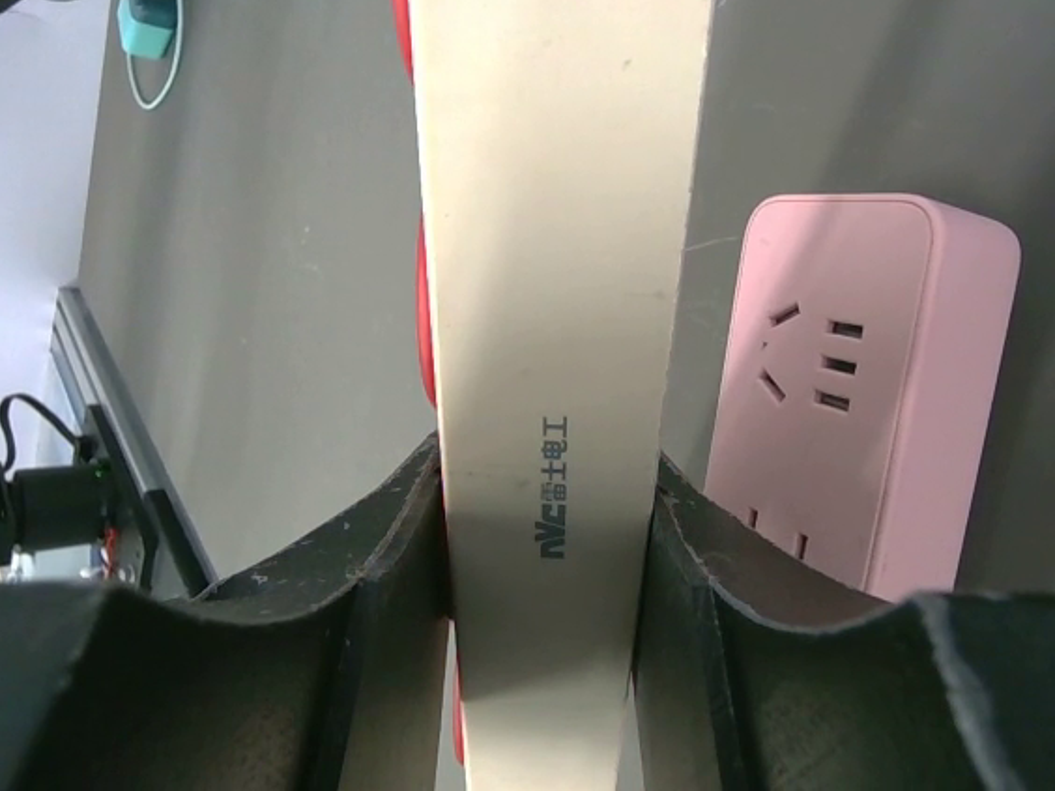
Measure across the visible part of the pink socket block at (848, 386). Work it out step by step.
Actual span ~ 4.8 cm
Endpoints: (727, 361), (989, 415)
Apparent span = sqrt((989 - 727)**2 + (415 - 361)**2) = 268 px
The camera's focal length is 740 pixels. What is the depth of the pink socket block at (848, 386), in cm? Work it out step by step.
Depth = focal length * actual span / apparent span = 740 * 4.8 / 268 = 13.3 cm
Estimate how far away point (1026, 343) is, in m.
0.135
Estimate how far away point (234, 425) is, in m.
0.411
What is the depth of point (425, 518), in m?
0.100
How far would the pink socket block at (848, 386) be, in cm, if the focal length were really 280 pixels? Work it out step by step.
Depth = focal length * actual span / apparent span = 280 * 4.8 / 268 = 5.0 cm
